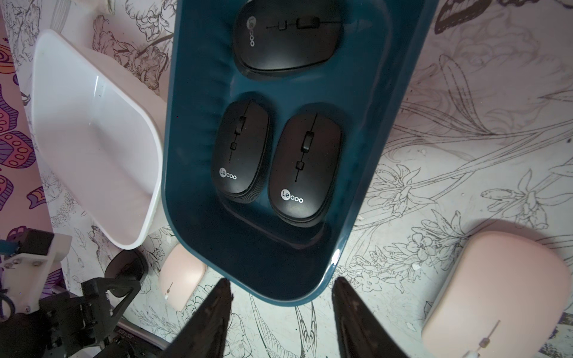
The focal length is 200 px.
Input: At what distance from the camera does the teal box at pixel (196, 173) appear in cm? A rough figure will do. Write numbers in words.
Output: twenty-one centimetres
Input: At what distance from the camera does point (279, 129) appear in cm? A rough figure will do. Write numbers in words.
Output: twenty centimetres
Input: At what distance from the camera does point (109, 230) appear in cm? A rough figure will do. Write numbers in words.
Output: twenty-four centimetres
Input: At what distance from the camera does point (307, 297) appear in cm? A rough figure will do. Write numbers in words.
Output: fifteen centimetres
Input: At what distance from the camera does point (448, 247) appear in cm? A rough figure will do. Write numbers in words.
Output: sixteen centimetres
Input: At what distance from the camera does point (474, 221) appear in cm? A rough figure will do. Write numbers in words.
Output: fifteen centimetres
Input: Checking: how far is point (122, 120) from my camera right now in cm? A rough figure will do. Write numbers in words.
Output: thirty centimetres
